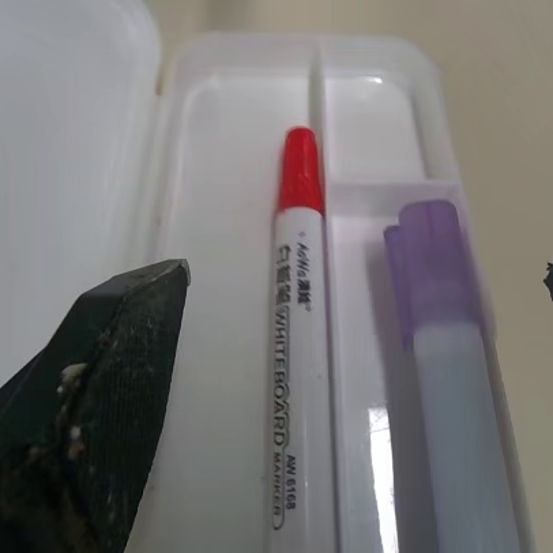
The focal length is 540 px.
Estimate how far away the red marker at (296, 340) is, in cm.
13.3
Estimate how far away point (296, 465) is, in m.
0.11
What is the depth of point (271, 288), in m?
0.15
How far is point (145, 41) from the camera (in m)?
0.17
